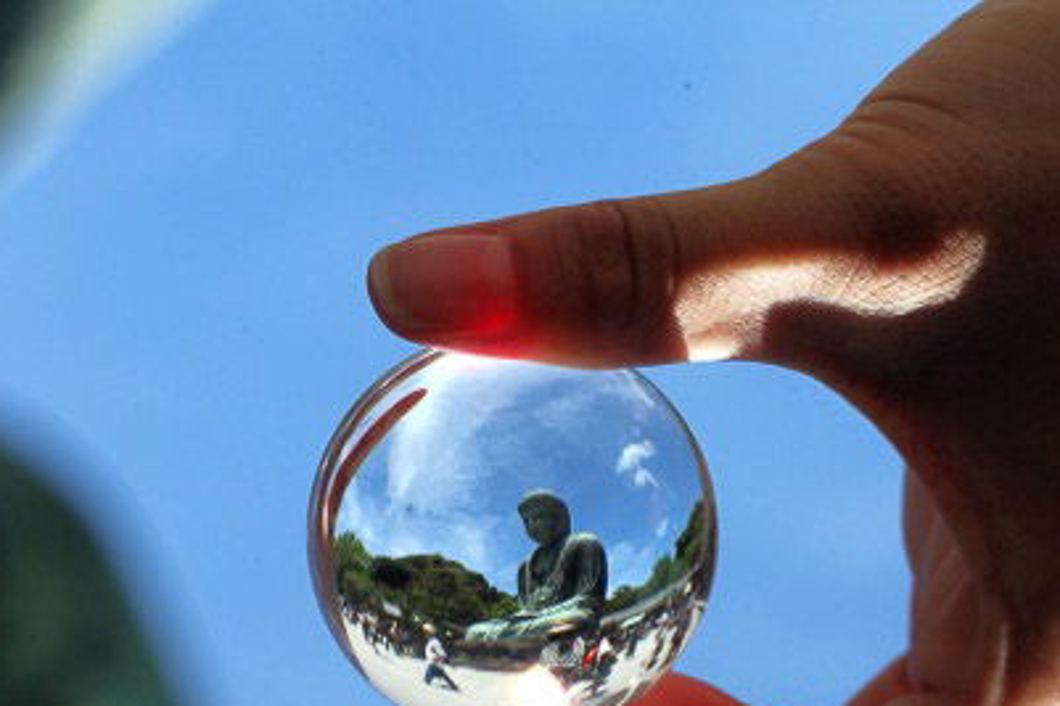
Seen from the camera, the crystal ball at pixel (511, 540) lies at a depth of 37.3 cm.
